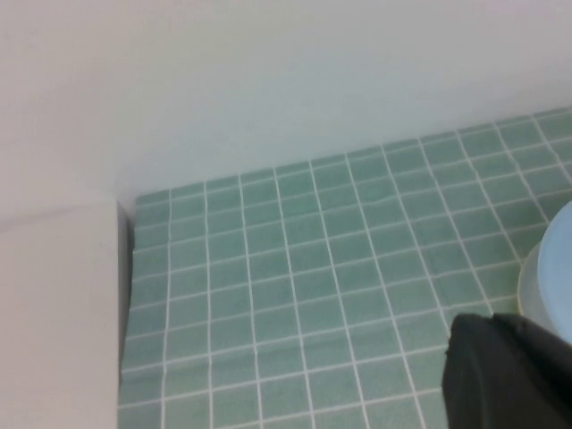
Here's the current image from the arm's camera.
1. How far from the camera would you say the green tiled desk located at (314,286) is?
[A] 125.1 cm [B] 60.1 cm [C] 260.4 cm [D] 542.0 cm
B
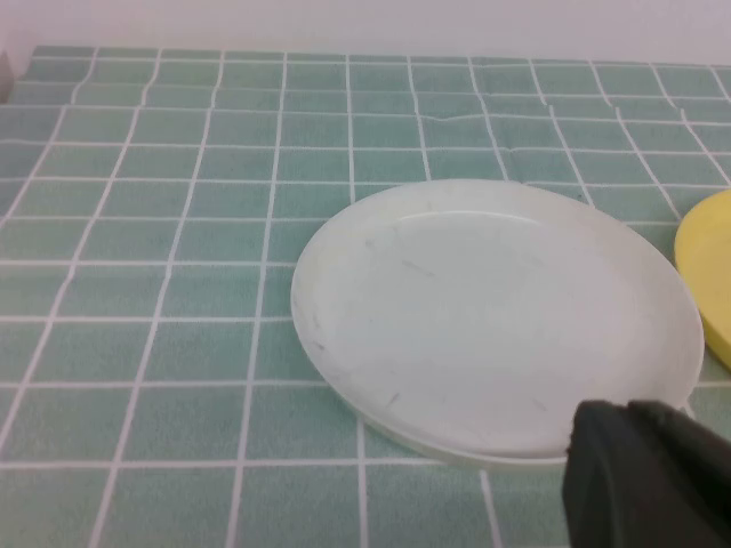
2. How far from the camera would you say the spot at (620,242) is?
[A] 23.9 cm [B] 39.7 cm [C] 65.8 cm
B
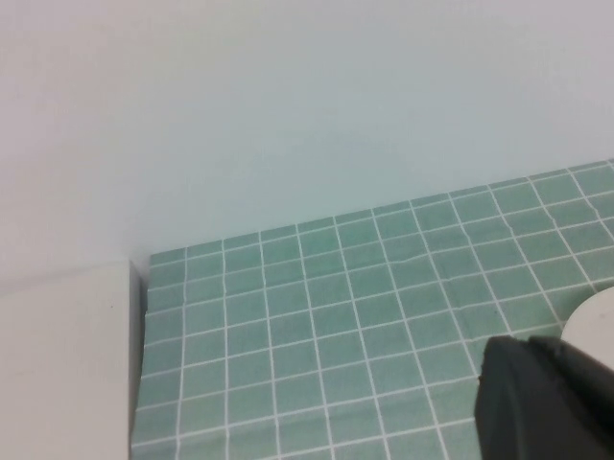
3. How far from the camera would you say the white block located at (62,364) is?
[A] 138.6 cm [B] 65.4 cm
B
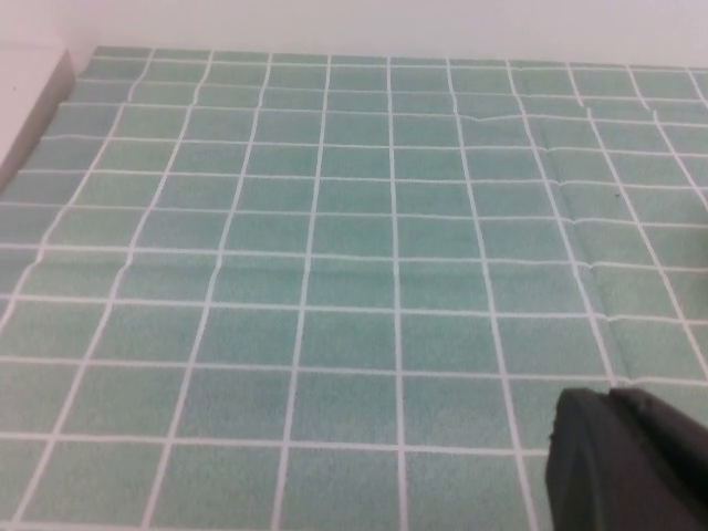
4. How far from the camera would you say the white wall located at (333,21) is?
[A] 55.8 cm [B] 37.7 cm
A
